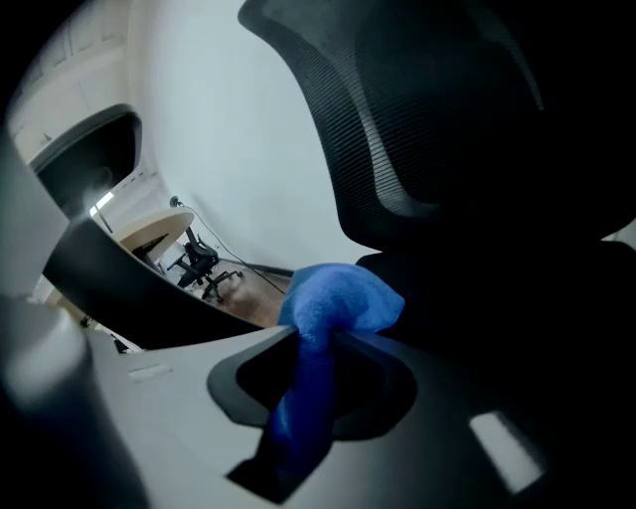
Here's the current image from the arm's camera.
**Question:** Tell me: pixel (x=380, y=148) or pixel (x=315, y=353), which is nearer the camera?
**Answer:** pixel (x=315, y=353)

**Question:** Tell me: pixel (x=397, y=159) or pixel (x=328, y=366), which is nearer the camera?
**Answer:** pixel (x=328, y=366)

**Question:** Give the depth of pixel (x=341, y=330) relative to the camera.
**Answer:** about 91 mm

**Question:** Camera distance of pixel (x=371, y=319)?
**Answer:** about 103 mm

